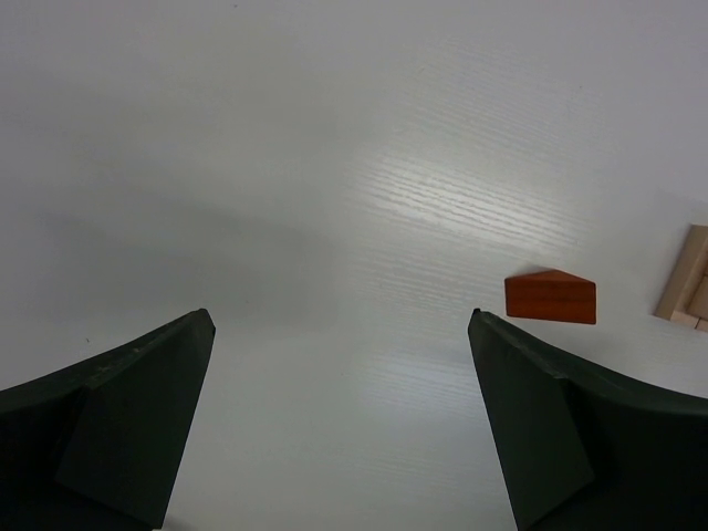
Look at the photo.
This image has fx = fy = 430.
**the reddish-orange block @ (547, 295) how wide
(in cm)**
I'd estimate 3.5 centimeters.

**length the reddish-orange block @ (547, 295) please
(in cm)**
Maybe 5.7 centimeters.

